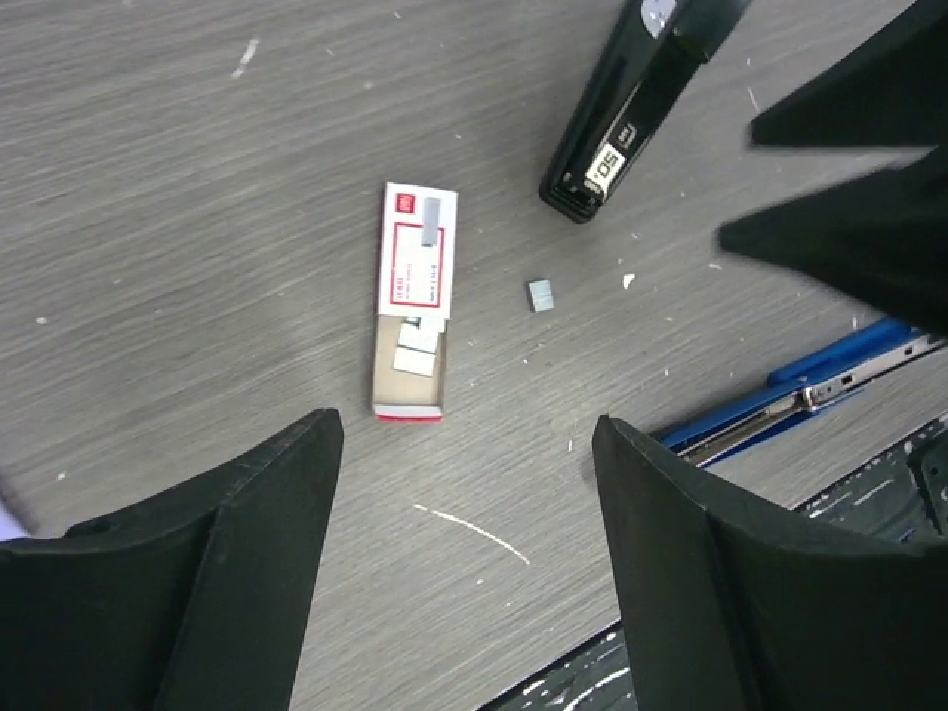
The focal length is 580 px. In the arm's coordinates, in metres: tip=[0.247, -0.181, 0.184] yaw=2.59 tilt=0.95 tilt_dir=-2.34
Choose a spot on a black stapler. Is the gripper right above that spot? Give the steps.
Black stapler: at (630, 111)
Spot straight below the gripper: (377, 398)
Offset right in the picture ≈ 0.115 m
Offset up in the picture ≈ 0.146 m
Picture right, in the arm's axes = (cos(yaw), sin(yaw)) = (cos(2.59), sin(2.59)) = (-0.852, 0.524)
Picture up, in the arm's axes = (-sin(yaw), cos(yaw)) = (-0.524, -0.852)
Move = offset right · picture right + offset up · picture up = 0.115 · (-0.852, 0.524) + 0.146 · (-0.524, -0.852) = (-0.174, -0.064) m
Target = tip + move = (0.247, -0.181) + (-0.174, -0.064) = (0.073, -0.245) m
Distance to move = √((-0.174)² + (-0.064)²) = 0.185 m
Lined up (within 0.02 m)? 0.185 ≥ 0.02, so no
